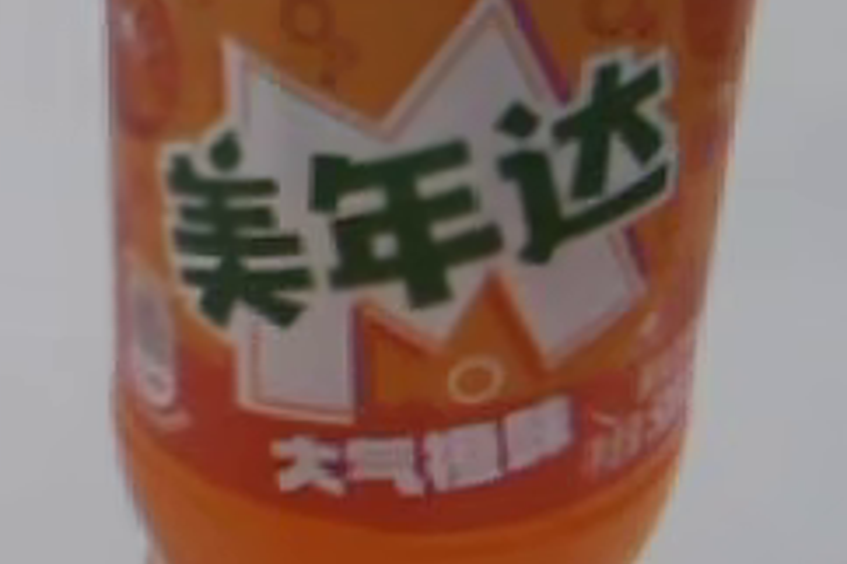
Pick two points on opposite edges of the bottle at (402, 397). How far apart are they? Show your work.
Physical size ≈ 5.7 cm
Opposite edges: (113, 397), (691, 397)
Size in the image = 691 - 113 = 578 px
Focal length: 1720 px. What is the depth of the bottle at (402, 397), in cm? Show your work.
Depth = focal length * physical size / size in the image = 1720 * 5.7 / 578 = 17.0 cm
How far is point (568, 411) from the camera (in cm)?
15.4
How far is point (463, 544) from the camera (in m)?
0.158
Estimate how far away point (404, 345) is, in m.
0.147
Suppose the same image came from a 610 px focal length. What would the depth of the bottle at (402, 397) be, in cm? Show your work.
Depth = focal length * physical size / size in the image = 610 * 5.7 / 578 = 6.0 cm
